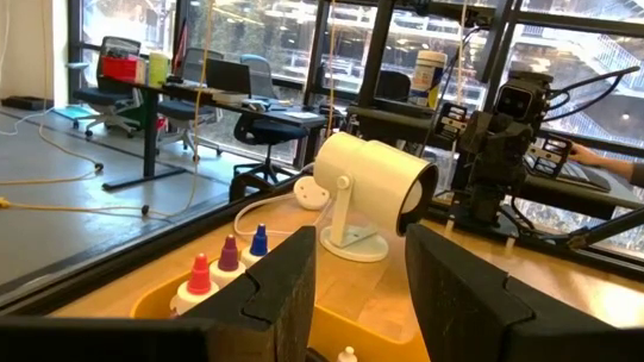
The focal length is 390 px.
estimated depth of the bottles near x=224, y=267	11 inches
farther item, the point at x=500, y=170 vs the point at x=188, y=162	the point at x=188, y=162
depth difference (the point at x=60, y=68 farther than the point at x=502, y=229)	134 inches
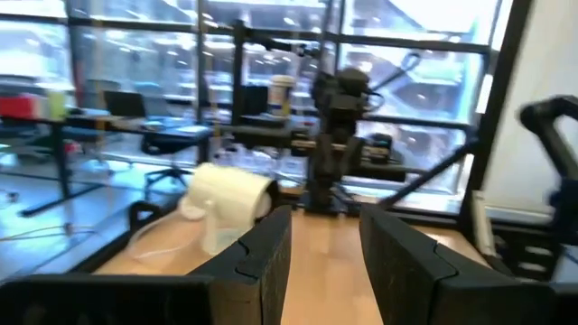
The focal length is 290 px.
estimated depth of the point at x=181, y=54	132 inches
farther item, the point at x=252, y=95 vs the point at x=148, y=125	the point at x=148, y=125
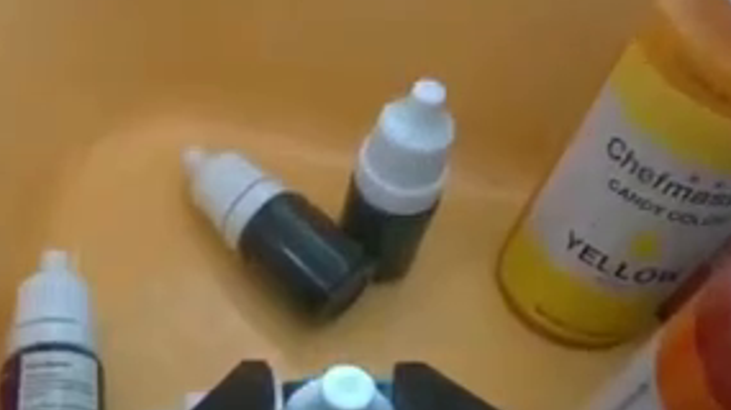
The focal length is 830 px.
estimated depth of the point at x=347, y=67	7 inches
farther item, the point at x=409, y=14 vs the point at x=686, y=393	the point at x=409, y=14
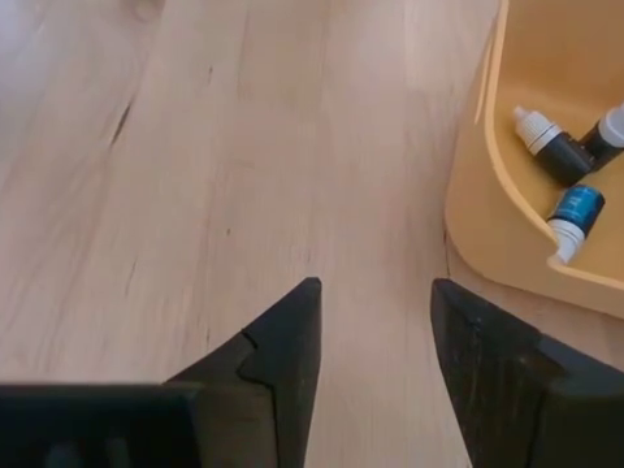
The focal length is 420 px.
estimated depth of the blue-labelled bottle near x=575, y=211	7 inches
